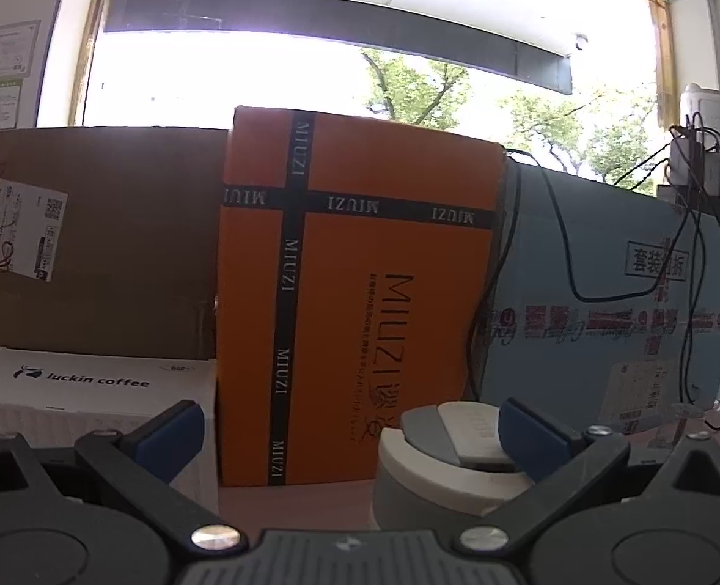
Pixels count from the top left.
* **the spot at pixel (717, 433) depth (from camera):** 0.46 m
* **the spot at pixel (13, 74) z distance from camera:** 1.19 m
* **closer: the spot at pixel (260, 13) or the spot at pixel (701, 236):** the spot at pixel (701, 236)
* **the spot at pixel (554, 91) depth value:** 3.53 m
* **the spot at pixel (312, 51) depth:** 3.15 m
